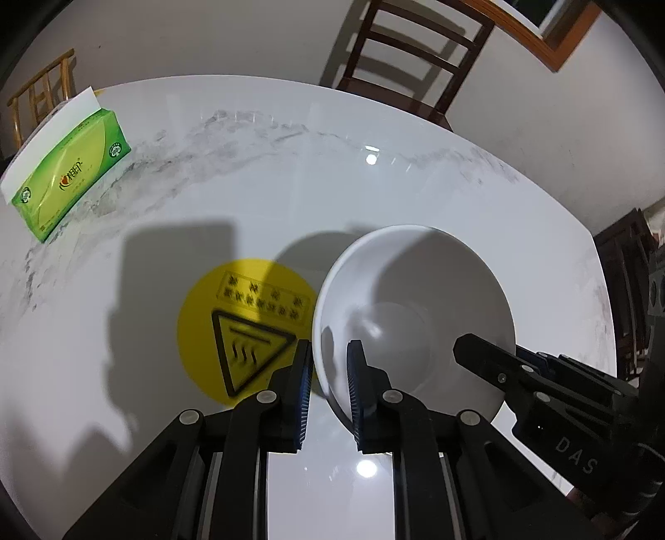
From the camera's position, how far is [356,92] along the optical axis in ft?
1.83

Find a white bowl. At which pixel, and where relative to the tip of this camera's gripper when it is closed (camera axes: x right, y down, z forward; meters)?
(411,316), offset (0.053, -0.012, 0.032)

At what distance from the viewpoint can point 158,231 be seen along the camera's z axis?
15.9 centimetres

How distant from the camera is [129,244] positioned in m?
0.15

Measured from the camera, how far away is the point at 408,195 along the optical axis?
0.23m

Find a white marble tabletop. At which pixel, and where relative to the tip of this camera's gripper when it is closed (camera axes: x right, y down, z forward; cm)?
(373, 195), offset (3.8, -11.1, 8.4)

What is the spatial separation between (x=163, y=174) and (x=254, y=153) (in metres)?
0.09

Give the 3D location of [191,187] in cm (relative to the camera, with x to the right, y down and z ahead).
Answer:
(-11.5, -7.8, 17.8)

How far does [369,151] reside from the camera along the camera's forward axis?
0.24 meters

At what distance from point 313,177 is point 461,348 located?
0.17 meters

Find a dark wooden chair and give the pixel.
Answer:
(411, 54)

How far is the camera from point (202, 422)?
6.3 centimetres

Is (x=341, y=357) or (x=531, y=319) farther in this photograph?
(x=531, y=319)

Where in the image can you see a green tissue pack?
(68,170)

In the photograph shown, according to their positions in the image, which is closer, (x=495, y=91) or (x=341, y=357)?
(x=341, y=357)

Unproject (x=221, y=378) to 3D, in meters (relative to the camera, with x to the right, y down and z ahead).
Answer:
(-0.066, 0.058, 0.137)

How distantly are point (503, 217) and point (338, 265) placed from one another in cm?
26.9

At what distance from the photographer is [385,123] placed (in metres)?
0.27

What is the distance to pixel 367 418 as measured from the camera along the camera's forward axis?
0.237ft

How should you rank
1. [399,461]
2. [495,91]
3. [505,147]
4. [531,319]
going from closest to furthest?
[399,461], [531,319], [495,91], [505,147]

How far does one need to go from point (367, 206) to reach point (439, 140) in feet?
0.63

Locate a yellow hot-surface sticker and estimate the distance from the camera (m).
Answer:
(241,328), 0.151 m
